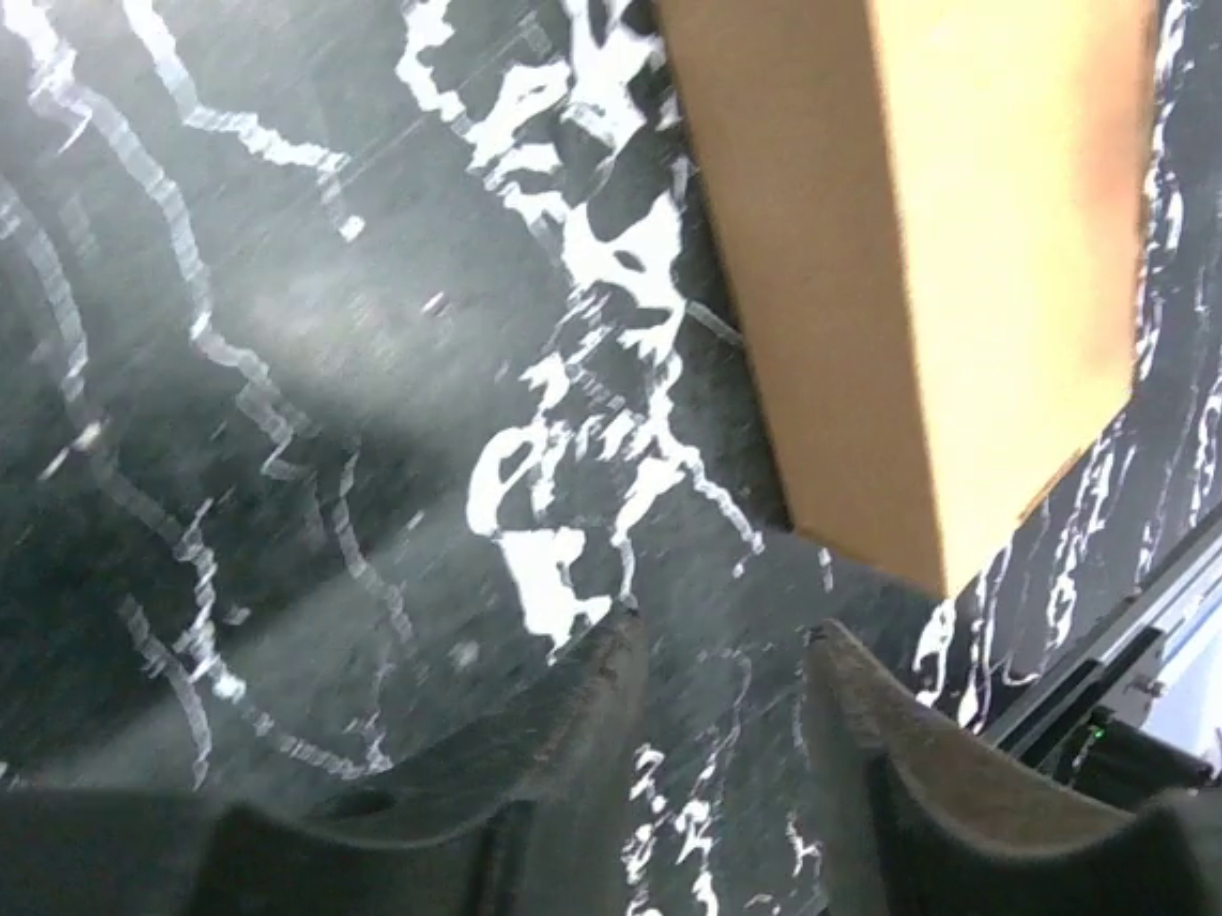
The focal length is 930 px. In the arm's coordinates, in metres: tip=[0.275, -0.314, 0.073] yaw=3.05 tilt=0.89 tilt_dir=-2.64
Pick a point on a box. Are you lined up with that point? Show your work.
Box: pixel (919, 129)
Spot straight below the gripper: (521, 530)
Offset right in the picture ≈ 0.049 m
Offset up in the picture ≈ 0.075 m
Picture right, in the arm's axes = (cos(yaw), sin(yaw)) = (cos(3.05), sin(3.05)) = (-0.996, 0.091)
Picture up, in the arm's axes = (-sin(yaw), cos(yaw)) = (-0.091, -0.996)
Move = offset right × picture right + offset up × picture up = 0.049 × (-0.996, 0.091) + 0.075 × (-0.091, -0.996) = (-0.056, -0.070) m
Goal = tip + move = (0.275, -0.314) + (-0.056, -0.070) = (0.219, -0.384) m
Length of the move = √((-0.056)² + (-0.070)²) = 0.090 m
Lined up (within 0.02 m)? 0.090 ≥ 0.02, so no
